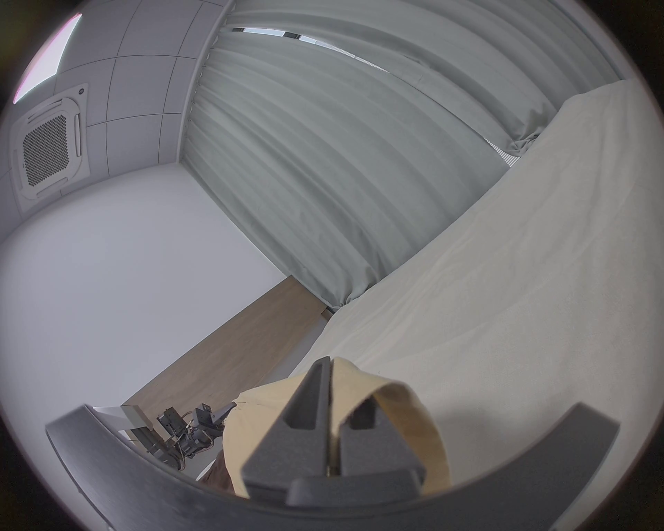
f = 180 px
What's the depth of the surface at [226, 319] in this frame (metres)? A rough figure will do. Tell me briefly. Estimated at 1.04 m.
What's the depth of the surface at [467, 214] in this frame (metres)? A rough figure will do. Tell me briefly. Estimated at 0.64 m.
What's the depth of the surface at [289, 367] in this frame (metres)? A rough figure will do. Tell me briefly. Estimated at 1.00 m.
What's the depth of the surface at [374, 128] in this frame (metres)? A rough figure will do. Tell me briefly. Estimated at 0.73 m.
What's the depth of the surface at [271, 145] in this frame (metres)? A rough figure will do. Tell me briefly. Estimated at 1.04 m.
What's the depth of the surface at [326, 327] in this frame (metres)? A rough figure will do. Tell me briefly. Estimated at 1.20 m.
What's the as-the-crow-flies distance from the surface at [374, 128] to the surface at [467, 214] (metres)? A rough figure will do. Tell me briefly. Best guess: 0.59 m.
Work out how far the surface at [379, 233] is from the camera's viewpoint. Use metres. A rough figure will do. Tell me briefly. Close to 0.98 m.
